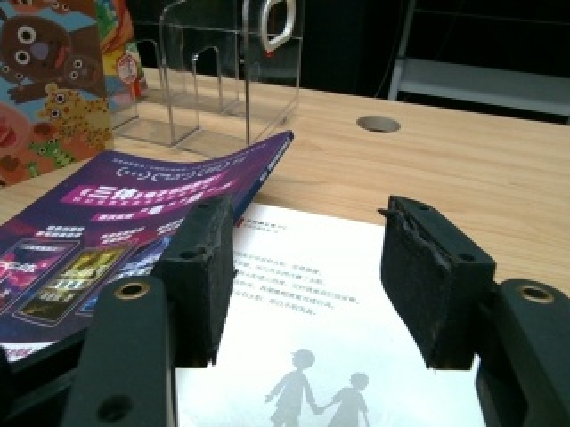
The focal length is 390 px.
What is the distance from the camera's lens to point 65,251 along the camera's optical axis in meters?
0.247

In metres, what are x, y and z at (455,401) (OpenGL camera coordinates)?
(0.062, -0.069, -0.142)

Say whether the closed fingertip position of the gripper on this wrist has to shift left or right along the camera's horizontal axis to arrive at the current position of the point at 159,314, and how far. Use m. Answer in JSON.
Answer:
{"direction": "left", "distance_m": 0.027}

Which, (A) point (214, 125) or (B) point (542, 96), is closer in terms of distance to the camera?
(A) point (214, 125)

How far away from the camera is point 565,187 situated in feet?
1.133

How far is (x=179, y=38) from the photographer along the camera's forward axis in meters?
0.343

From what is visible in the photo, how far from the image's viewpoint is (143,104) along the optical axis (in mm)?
476

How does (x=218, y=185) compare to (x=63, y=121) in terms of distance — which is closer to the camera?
(x=218, y=185)

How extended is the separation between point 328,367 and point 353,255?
69mm

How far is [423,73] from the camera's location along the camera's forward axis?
174.3 centimetres

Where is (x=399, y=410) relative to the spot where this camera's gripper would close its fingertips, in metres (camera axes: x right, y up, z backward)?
(0.035, -0.064, -0.026)

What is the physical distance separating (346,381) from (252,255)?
80 mm

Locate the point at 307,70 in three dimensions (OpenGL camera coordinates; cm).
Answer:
(11.2, 72.6, -195.7)

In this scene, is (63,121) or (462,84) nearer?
(63,121)

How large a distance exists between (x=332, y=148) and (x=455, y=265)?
330mm

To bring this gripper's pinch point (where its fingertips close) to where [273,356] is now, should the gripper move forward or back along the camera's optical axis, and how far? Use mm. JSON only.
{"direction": "forward", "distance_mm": 41}

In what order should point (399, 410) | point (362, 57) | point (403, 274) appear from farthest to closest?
point (362, 57)
point (399, 410)
point (403, 274)

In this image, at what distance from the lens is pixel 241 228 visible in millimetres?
220

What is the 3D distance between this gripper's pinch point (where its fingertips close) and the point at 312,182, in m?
0.228

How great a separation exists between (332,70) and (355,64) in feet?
0.570

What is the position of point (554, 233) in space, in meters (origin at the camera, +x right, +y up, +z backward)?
(0.200, -0.015, -0.289)

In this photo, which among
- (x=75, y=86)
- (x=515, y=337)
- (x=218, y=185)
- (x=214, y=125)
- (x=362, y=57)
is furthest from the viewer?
(x=362, y=57)

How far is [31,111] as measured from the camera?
313 mm

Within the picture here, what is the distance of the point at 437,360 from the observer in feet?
0.255

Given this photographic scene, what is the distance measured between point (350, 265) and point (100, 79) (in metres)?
0.290

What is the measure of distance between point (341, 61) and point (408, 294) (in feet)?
5.792

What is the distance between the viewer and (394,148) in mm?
396
